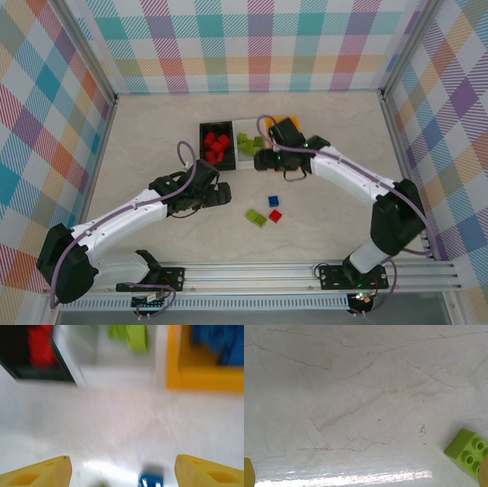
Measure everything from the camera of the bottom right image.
Q1. Fingertips to the green lego at (470, 452), what's the distance? Report lengths in cm. Format: JSON
A1. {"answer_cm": 14.7}

